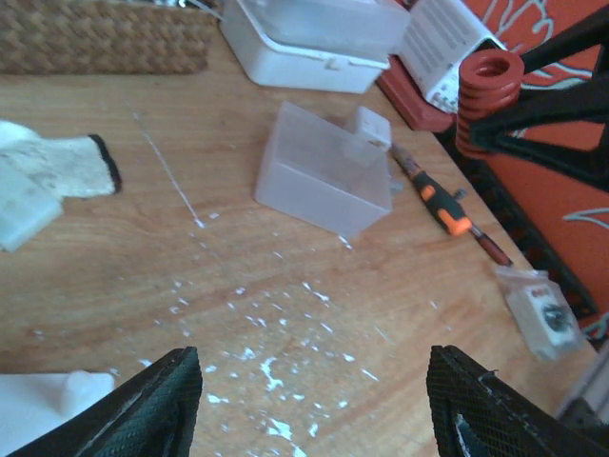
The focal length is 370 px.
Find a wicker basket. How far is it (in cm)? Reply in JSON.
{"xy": [77, 37], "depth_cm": 35.3}
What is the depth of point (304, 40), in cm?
50.7
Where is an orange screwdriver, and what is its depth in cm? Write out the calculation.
Pixel: (442, 205)
Edge pixels: (436, 219), (457, 200)
Span in pixels = sqrt((457 - 436)^2 + (219 - 200)^2) = 28 px
Actual span ≈ 4.4 cm
Distance from the camera = focal length * actual span / span in pixels = 370 * 4.4 / 28 = 58.1 cm
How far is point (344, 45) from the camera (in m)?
0.555
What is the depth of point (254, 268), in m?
0.368
